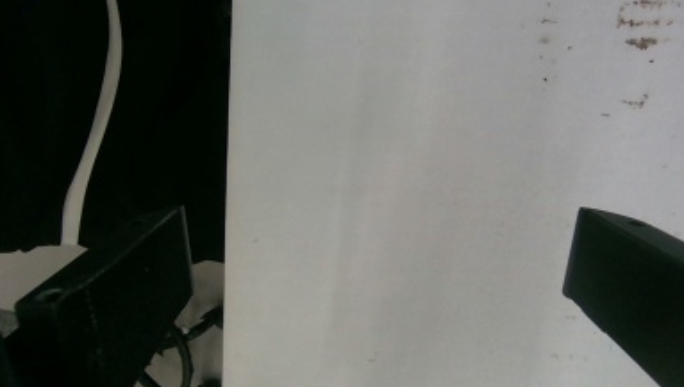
Between the surface at column 590, row 68 and the bare white sheet at column 427, row 163, what's the distance?
[1] 217 millimeters
[2] 107 millimeters
[2]
Between the surface at column 488, row 129 and the surface at column 141, row 186, what's the distance?
[1] 531 millimeters
[2] 289 millimeters
[2]
Between the surface at column 434, row 91 and the surface at column 450, row 314, what's the distance?
[1] 604 millimeters
[2] 67 millimeters
[3] 139 millimeters
[4] 290 millimeters
[3]
Between the surface at column 652, row 279 and the surface at column 309, row 225, what's the distance?
[1] 304 millimeters
[2] 189 millimeters
[2]
The surface at column 450, row 314 — depth?
[1] 2397 millimeters
[2] 1123 millimeters
[3] 247 millimeters
[4] 526 millimeters
[3]
From where this photo was taken, how far away is the bare white sheet at column 427, row 163?
[1] 236 millimeters
[2] 333 millimeters
[1]
